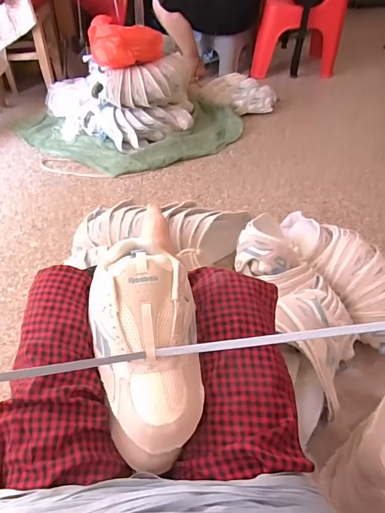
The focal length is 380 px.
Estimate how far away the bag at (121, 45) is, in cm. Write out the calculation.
Edges: (87, 33), (163, 54)
Real size ≈ 29.6 cm
Size in the image = √((163 − 87)² + (54 − 33)²) = 79 px
Distance from the camera = focal length × real size / size in the image = 380 × 29.6 / 79 = 142.4 cm
